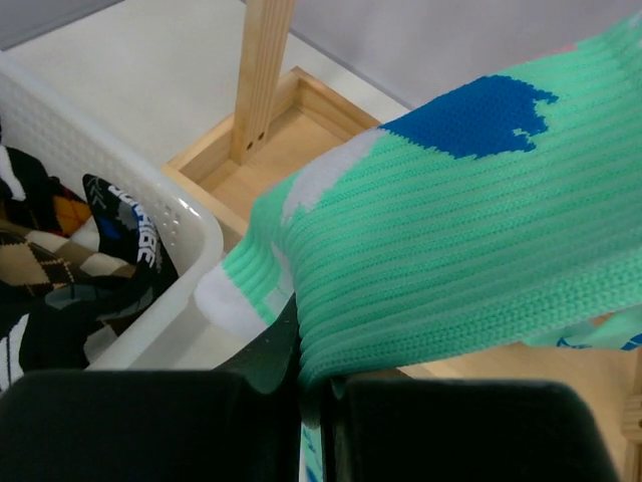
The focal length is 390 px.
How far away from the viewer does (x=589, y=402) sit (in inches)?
16.43

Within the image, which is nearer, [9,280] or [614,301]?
[614,301]

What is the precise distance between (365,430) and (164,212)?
0.306 m

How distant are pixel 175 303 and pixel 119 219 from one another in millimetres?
102

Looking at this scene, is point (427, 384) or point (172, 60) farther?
point (172, 60)

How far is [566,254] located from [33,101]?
15.35 inches

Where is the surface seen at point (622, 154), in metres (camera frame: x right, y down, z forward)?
(0.064, -0.019, 0.082)

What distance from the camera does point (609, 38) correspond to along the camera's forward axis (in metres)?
0.094

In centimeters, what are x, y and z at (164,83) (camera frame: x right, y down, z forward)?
(-19.7, -20.1, 48.9)

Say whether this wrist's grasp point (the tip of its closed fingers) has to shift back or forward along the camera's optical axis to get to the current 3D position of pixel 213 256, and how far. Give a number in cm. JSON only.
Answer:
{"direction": "forward", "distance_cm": 13.3}

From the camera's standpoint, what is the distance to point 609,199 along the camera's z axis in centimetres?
7.8

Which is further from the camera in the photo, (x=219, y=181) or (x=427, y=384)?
(x=219, y=181)

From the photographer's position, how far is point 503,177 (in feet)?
0.292

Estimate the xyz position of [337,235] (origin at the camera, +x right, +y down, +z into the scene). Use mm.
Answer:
(4, -2, 101)

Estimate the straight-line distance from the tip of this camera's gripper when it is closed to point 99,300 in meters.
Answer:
0.148

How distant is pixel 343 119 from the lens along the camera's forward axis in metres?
0.490

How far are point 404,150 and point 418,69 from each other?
0.535 meters

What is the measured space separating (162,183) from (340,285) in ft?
0.810

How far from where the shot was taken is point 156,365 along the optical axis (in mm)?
333

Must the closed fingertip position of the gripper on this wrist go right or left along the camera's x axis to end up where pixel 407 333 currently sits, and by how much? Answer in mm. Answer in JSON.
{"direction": "right", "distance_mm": 21}

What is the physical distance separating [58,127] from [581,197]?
369 mm

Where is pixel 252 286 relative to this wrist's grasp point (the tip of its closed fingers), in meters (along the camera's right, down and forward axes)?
(-0.024, -0.003, 0.010)

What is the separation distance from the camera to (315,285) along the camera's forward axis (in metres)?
0.099

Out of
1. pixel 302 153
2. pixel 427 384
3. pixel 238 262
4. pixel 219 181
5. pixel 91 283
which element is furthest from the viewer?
pixel 302 153

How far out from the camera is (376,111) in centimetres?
56.9

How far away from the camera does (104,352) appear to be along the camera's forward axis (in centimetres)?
23.4

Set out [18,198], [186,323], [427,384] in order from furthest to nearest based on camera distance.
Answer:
[186,323]
[18,198]
[427,384]
